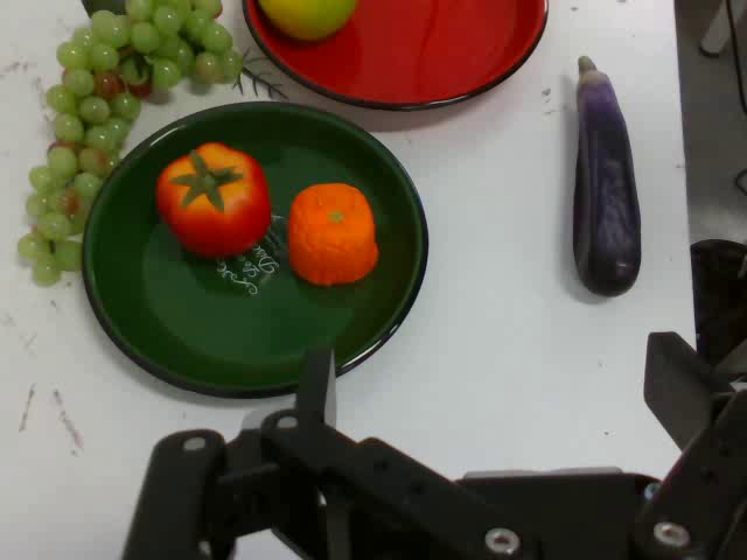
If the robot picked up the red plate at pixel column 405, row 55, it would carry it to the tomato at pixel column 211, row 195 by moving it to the left in the frame.
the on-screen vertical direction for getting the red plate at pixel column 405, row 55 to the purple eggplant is down
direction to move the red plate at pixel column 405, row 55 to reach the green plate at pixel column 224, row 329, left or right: left
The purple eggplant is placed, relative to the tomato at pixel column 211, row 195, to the right in this shot.
